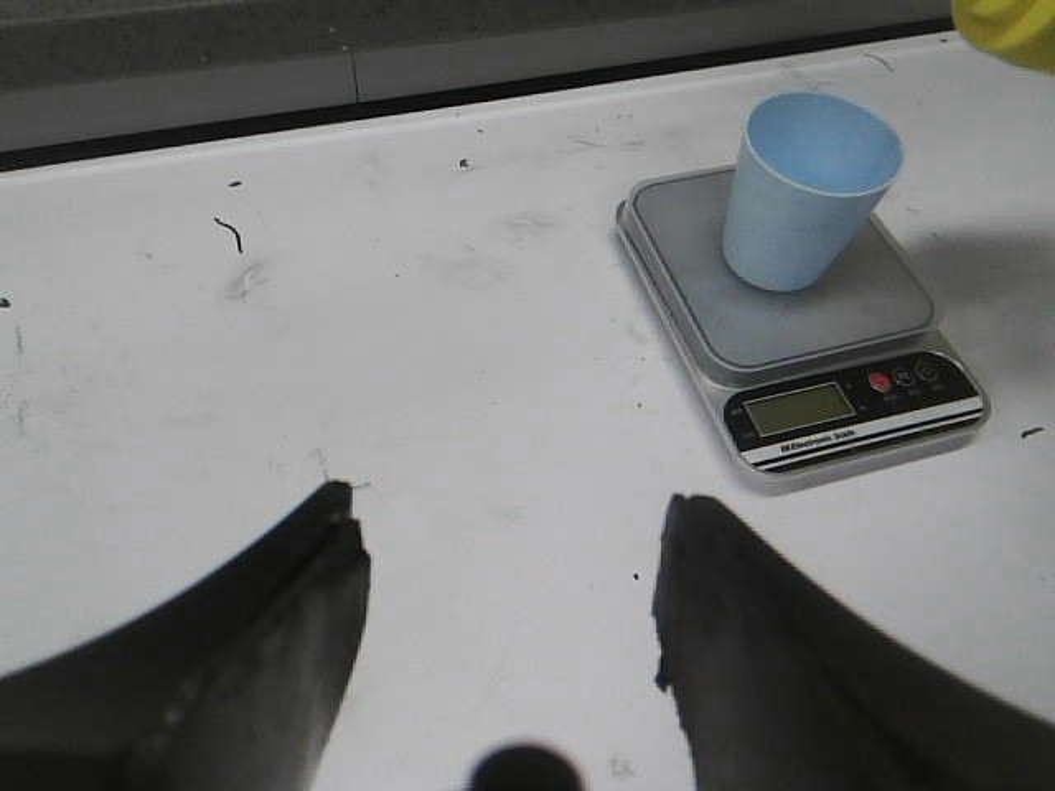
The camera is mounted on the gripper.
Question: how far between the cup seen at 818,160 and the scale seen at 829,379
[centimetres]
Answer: Around 11.5 centimetres, point to point.

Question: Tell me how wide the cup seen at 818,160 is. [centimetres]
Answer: I'd put it at 6.9 centimetres.

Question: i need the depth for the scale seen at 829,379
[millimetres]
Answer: Approximately 426 millimetres.

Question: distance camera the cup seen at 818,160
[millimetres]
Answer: 427 millimetres.

